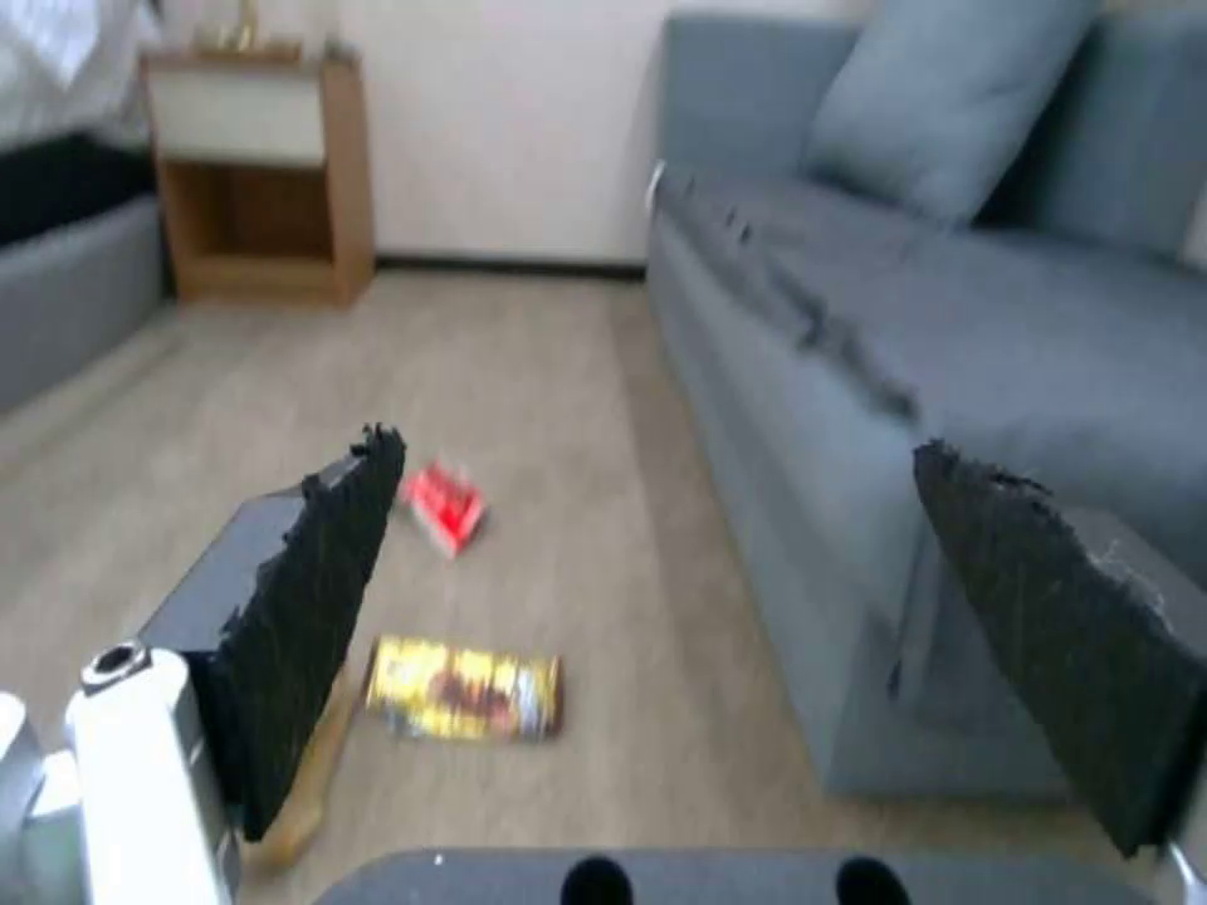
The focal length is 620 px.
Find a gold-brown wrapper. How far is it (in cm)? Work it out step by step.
Position in the image: (434, 689)
Edges: (367, 680), (561, 706)
Apparent span = sqrt((561 - 367)^2 + (706 - 680)^2) = 196 px
Real span ≈ 21.1 cm
Depth = focal length * real span / apparent span = 620 * 21.1 / 196 = 66.7 cm
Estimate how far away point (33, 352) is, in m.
1.077
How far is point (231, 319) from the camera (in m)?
1.454
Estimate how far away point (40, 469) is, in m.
0.935
